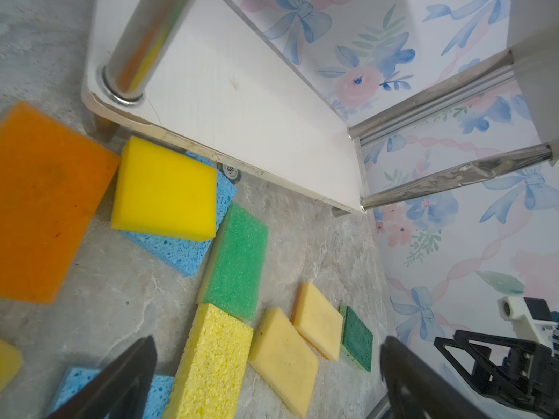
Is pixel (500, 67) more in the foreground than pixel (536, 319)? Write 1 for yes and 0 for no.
0
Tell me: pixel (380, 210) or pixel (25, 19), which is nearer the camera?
Pixel (25, 19)
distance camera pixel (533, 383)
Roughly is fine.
29 cm
